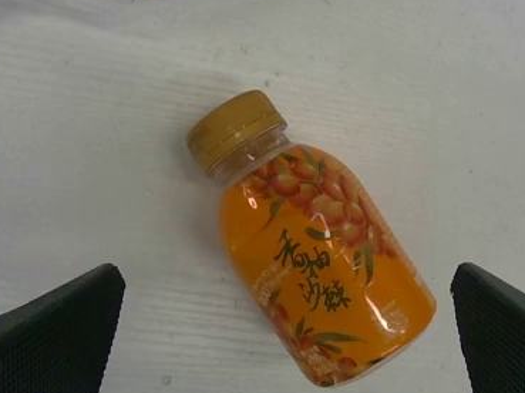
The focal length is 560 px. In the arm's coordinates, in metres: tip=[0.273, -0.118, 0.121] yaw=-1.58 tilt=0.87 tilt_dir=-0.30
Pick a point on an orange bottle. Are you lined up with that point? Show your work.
Orange bottle: at (316, 255)
Where the gripper would land if lowered straight down: (211, 262)
Gap right in the picture ≈ 0.028 m
Gap up in the picture ≈ 0.008 m
Picture right, in the arm's axes = (cos(yaw), sin(yaw)) = (cos(-1.58), sin(-1.58)) = (-0.009, -1.000)
Picture up, in the arm's axes = (-sin(yaw), cos(yaw)) = (1.000, -0.009)
Move = gap right * picture right + gap up * picture up = 0.028 * (-0.009, -1.000) + 0.008 * (1.000, -0.009) = (0.008, -0.028) m
Goal = tip + move = (0.273, -0.118) + (0.008, -0.028) = (0.281, -0.146) m
Length of the move = sqrt(0.008^2 + (-0.028)^2) = 0.029 m
Lined up (within 0.02 m)? 0.029 >= 0.02, so no
